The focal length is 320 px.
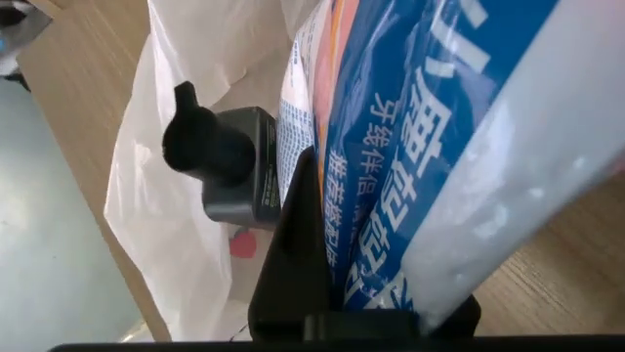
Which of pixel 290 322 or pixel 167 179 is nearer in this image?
pixel 290 322

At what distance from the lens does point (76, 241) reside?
123.6 cm

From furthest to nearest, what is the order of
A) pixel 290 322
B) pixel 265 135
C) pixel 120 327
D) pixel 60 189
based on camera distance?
pixel 60 189 → pixel 120 327 → pixel 265 135 → pixel 290 322

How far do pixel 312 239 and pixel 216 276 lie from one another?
0.15 meters

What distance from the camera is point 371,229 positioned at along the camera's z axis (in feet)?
0.21

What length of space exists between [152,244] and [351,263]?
0.549 feet

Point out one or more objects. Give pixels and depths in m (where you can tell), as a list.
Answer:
- bottle (229, 155): 0.152 m
- packet (440, 147)

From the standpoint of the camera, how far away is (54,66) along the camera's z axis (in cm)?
38.9

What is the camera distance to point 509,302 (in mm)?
200

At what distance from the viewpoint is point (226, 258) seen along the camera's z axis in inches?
8.22

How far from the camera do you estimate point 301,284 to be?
7.2 cm

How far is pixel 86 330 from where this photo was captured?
1131 mm

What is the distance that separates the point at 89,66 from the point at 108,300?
1075mm

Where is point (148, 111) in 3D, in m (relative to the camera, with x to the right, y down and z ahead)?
(-0.102, -0.039, 0.200)

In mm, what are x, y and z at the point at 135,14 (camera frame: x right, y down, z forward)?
(-208, -188, 373)

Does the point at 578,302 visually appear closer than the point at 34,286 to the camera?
Yes

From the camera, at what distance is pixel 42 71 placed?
0.39m

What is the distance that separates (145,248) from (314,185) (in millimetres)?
154
